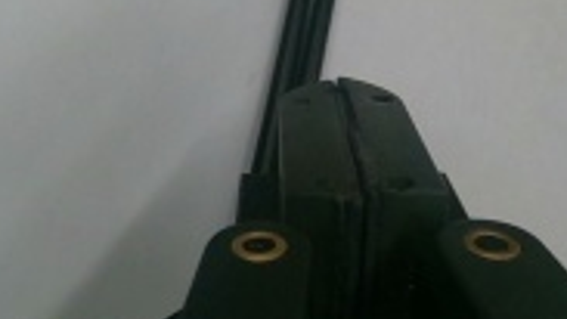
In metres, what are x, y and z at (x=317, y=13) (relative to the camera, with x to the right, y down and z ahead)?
(0.008, -0.035, 0.158)

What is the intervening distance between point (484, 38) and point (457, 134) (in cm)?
2.7

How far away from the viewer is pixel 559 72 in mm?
158

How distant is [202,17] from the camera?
0.155 m

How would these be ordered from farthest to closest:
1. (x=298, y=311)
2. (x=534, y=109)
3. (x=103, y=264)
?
(x=534, y=109) → (x=103, y=264) → (x=298, y=311)

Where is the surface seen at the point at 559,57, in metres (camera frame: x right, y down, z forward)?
(0.066, -0.025, 0.160)

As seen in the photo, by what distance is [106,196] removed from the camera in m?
0.139

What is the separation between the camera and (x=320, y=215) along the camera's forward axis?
75 millimetres

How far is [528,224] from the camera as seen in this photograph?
14.5cm

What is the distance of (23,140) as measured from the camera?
141mm

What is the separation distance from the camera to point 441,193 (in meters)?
0.076

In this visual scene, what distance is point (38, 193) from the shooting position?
0.453ft

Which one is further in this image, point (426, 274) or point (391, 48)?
point (391, 48)

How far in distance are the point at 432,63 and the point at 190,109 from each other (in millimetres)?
57

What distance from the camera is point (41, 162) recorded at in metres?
0.140

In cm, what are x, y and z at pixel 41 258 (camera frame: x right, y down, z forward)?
(-4.7, 1.9, 13.4)

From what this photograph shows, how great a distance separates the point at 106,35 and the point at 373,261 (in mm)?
99

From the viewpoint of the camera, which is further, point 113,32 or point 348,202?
point 113,32

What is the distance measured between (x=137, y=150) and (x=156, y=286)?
1.13 inches

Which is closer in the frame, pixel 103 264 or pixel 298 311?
pixel 298 311

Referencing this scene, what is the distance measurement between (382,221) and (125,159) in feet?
0.264

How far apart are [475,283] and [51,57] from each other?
11.5 cm

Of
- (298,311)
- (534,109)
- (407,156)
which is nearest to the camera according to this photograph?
(298,311)
